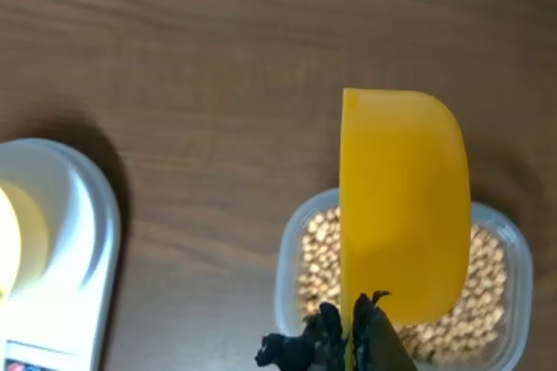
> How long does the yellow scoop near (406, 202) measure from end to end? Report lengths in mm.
56
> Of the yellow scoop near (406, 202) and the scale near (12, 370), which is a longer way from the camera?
scale
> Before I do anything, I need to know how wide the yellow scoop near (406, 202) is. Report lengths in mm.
30
